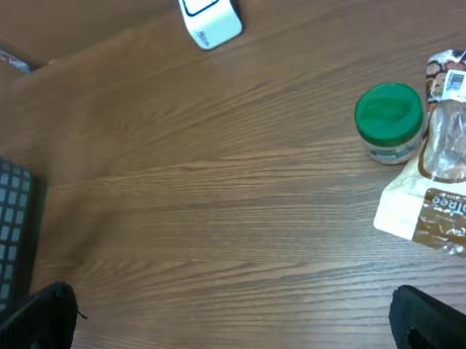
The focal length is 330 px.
What's the overall length of the green-lidded jar? Round it. 9 centimetres.
